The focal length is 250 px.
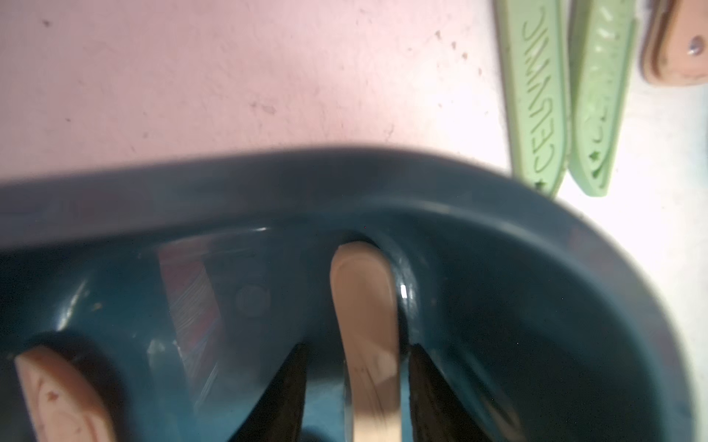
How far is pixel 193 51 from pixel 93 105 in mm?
35

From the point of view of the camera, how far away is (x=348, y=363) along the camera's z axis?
0.271ft

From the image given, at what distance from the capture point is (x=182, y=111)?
0.079m

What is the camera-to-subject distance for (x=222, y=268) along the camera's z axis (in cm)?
8.5

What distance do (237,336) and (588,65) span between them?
0.489 feet

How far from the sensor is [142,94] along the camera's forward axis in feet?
0.254

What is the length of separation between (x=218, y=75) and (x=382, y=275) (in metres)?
0.079

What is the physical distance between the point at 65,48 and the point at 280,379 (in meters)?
0.113

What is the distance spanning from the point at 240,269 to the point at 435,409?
71mm

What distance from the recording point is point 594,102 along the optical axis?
0.085 m

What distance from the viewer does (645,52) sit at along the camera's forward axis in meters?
0.086

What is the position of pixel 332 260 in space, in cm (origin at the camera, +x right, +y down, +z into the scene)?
(-0.8, 1.3, 8.2)

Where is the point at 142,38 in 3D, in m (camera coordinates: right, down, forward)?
(-0.065, -0.051, 0.075)

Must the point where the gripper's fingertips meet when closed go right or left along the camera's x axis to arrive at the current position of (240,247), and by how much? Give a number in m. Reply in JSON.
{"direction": "left", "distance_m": 0.039}

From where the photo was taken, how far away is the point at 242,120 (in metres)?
0.081

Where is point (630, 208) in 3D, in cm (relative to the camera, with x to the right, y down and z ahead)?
(10.9, -0.3, 9.8)

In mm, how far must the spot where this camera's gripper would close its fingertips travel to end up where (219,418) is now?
58

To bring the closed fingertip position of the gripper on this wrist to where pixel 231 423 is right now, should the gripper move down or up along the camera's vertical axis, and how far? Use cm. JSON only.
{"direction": "down", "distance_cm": 2.5}

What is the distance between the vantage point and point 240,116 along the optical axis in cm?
8.1

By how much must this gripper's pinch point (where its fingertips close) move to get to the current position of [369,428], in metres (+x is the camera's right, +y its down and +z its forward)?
(0.005, 0.019, -0.008)

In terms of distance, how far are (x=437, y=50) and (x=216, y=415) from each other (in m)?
0.149

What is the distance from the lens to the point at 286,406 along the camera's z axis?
6.8 cm
